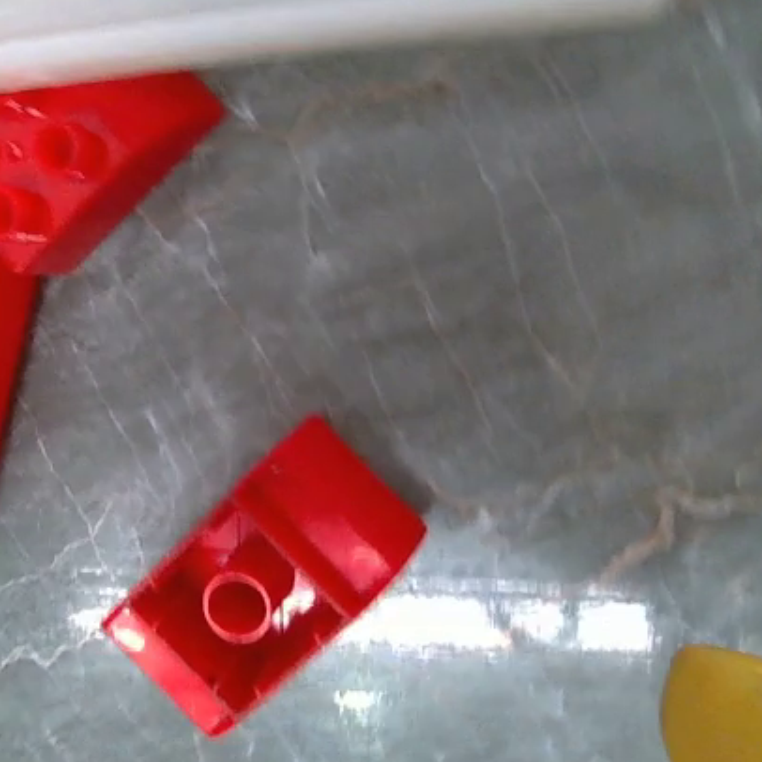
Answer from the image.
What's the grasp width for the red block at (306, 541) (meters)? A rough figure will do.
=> It's about 0.03 m across.
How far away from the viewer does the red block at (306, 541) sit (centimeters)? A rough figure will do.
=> Roughly 13 cm from the viewpoint.
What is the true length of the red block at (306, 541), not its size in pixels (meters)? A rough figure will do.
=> 0.06 m, roughly.
